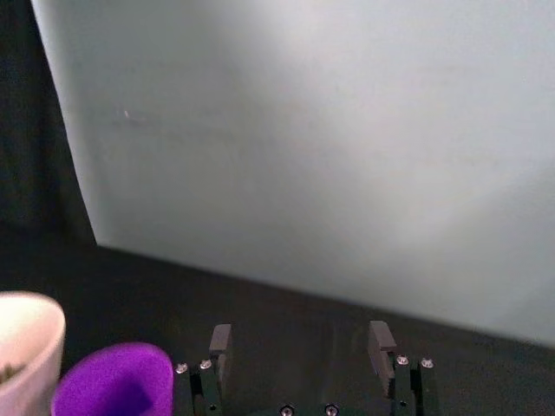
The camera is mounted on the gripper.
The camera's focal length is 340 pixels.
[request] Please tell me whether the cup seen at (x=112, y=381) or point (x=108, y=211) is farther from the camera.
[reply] Point (x=108, y=211) is further away.
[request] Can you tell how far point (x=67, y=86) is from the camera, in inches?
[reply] About 33in.
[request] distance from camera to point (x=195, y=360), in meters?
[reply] Roughly 0.33m from the viewpoint.
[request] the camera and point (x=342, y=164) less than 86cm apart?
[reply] Yes
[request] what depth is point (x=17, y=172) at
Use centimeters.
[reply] Its depth is about 80cm.
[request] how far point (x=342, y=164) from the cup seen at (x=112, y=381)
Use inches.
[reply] Approximately 22in.
